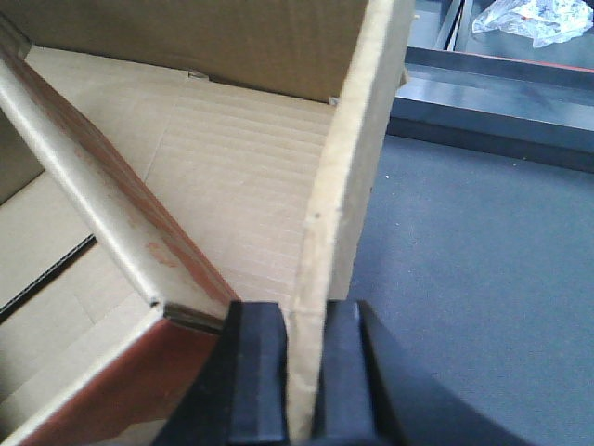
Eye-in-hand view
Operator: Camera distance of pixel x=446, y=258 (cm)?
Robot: 63.5 cm
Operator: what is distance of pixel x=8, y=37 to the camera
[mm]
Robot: 362 mm
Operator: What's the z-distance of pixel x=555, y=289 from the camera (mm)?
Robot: 595 mm
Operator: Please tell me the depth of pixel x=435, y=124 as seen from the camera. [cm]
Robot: 62.0 cm
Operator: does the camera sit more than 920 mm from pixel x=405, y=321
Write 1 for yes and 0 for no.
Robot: 0
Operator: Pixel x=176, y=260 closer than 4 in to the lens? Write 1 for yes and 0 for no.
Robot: 0
